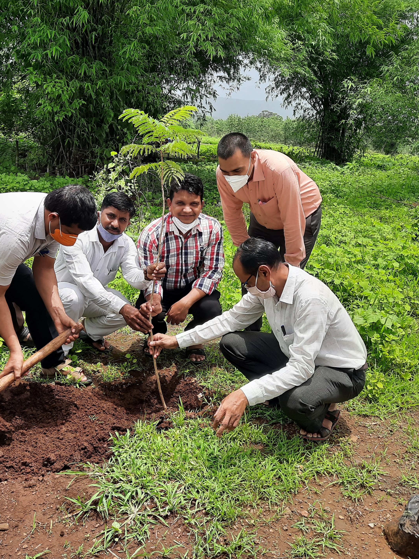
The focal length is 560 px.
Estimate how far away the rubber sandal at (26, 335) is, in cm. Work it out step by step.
Edges: (23, 326), (32, 348)
Actual size ≈ 13.3 cm
Apparent size = √((32 − 23)² + (348 − 326)²) = 24 px
Distance = focal length × actual size / apparent size = 560 × 13.3 / 24 = 310.3 cm
